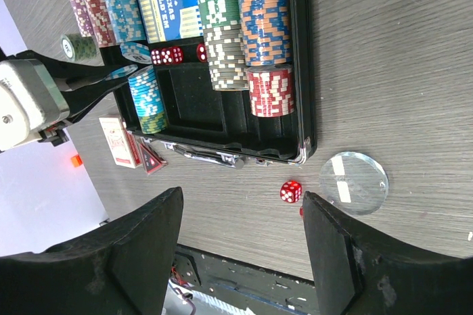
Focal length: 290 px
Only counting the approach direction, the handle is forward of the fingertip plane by 0.126 m.
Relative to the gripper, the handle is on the left.
